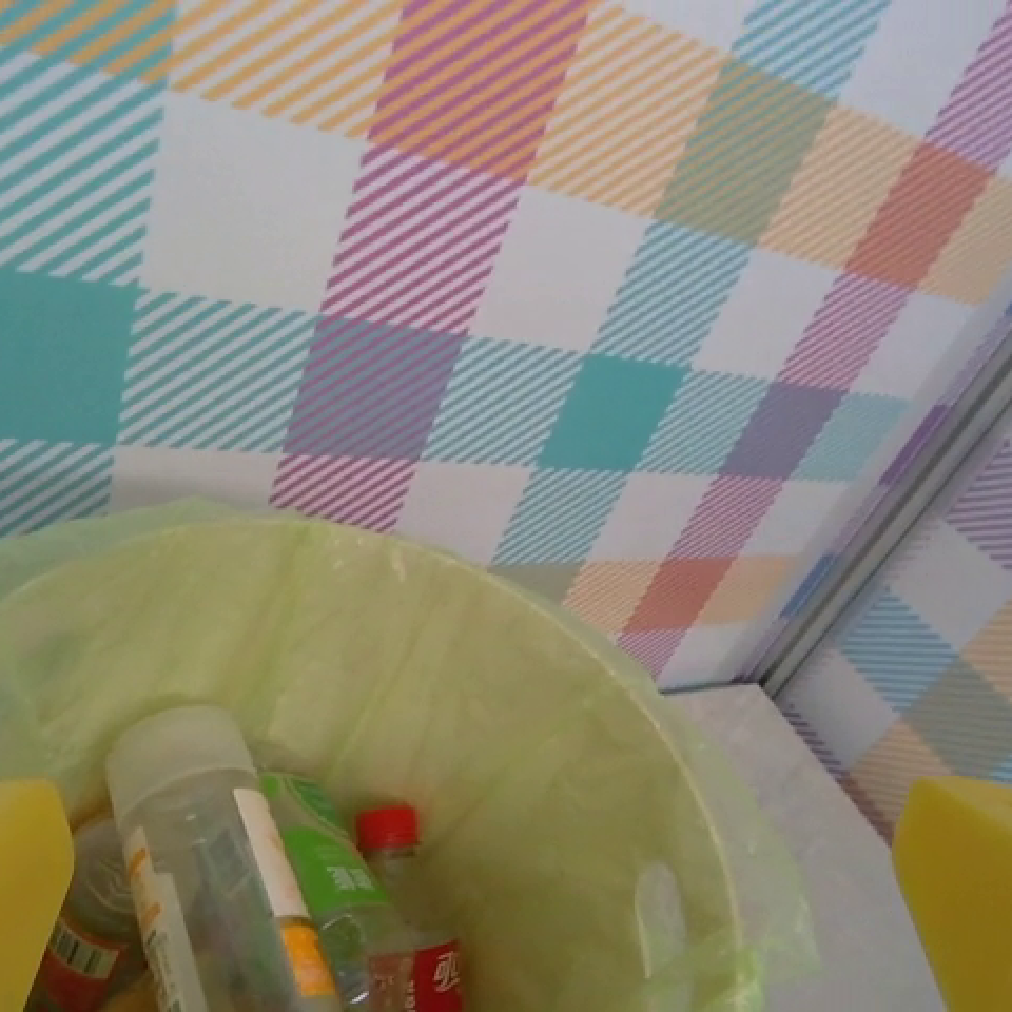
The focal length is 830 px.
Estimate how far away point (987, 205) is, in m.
0.580
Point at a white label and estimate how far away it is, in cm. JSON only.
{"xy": [268, 852], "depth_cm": 31.2}
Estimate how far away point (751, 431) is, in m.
0.632
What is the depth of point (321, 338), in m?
0.431
